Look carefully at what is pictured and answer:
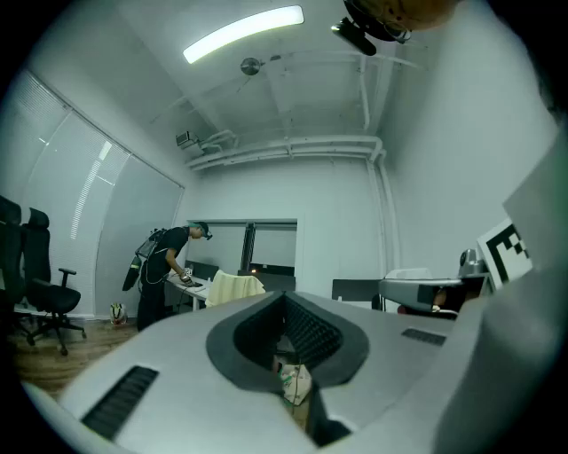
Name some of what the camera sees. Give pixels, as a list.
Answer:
- person [163,265]

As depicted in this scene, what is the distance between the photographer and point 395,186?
1.648m

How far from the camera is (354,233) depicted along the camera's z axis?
5.282 ft

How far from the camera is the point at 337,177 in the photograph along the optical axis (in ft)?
6.186

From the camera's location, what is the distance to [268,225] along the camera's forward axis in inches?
82.60

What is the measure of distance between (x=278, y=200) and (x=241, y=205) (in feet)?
2.010

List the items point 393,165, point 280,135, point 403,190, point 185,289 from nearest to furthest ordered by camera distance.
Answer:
point 185,289 < point 403,190 < point 393,165 < point 280,135

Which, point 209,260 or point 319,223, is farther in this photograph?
point 209,260

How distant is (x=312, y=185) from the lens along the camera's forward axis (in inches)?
76.13

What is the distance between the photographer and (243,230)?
6.953 feet

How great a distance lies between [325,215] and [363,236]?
575mm

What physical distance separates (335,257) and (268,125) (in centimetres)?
262.0

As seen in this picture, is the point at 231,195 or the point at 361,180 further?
the point at 231,195

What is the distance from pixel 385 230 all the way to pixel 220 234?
8.266 feet

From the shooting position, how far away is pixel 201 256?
2.164 m

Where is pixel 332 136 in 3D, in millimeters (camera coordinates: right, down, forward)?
(665, -1232, 1573)

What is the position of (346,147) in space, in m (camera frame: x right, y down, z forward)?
(0.908, -1.135, 1.673)

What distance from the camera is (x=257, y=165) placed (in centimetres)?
229.9
